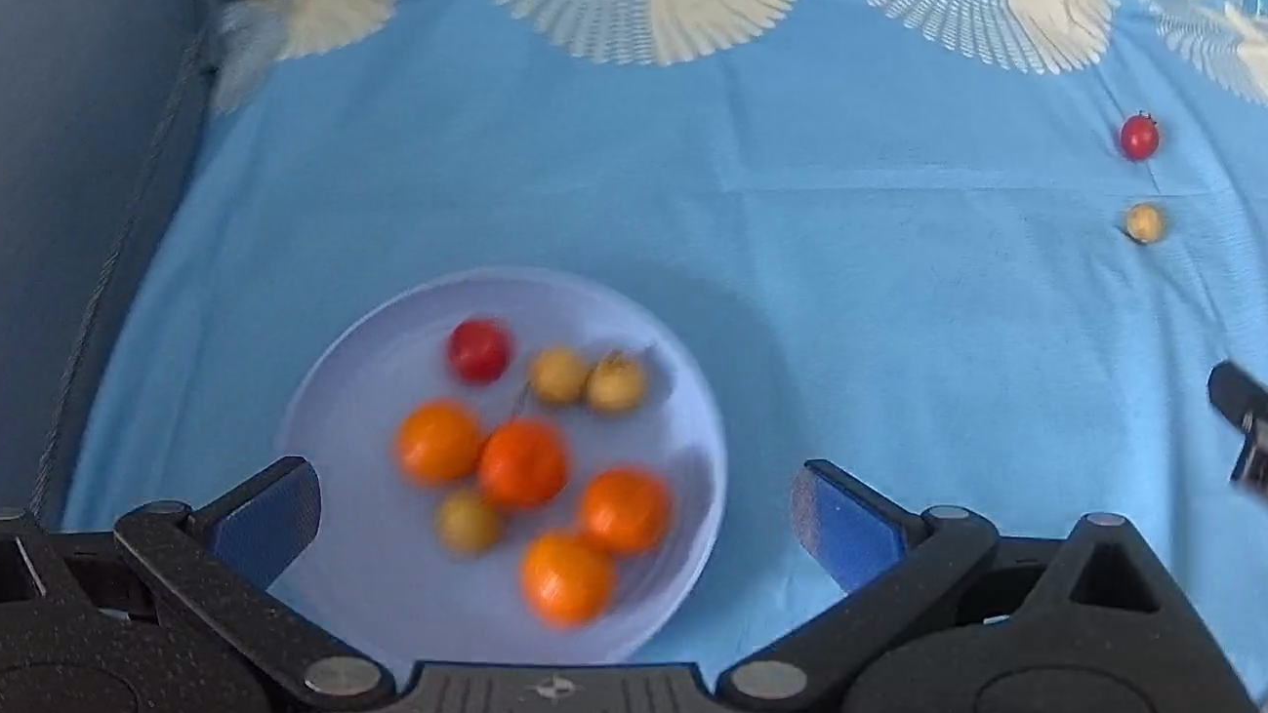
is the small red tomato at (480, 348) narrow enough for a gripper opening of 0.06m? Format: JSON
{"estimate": true}
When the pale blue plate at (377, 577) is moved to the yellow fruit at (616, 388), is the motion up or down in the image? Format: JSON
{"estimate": "up"}
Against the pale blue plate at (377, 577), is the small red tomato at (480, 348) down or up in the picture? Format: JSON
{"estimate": "up"}
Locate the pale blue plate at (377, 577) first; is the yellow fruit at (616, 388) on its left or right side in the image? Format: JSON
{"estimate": "right"}
